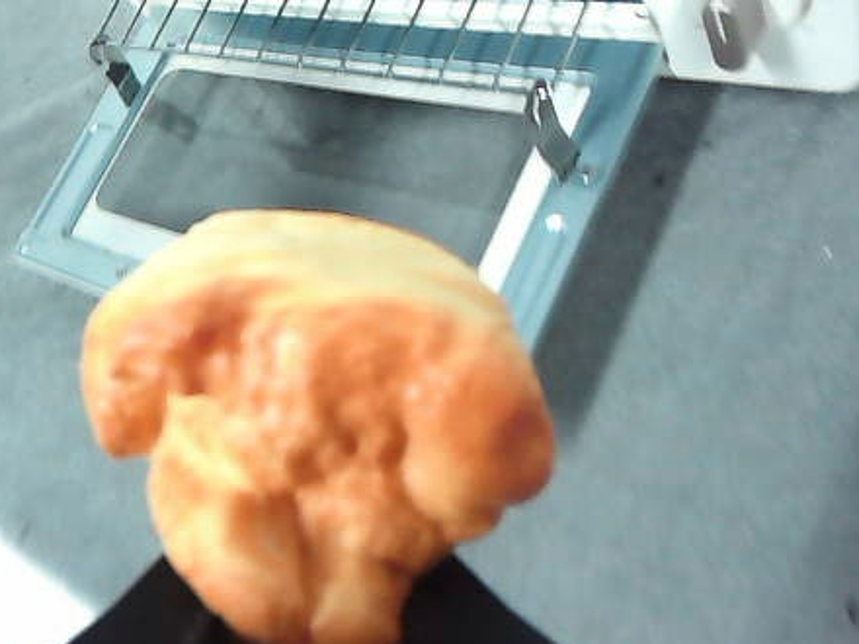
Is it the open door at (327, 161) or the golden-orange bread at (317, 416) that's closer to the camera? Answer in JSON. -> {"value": "golden-orange bread"}
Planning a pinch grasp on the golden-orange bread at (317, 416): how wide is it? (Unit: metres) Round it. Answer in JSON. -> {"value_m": 0.04}
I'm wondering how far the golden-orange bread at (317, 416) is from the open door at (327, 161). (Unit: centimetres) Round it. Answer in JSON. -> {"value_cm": 37}
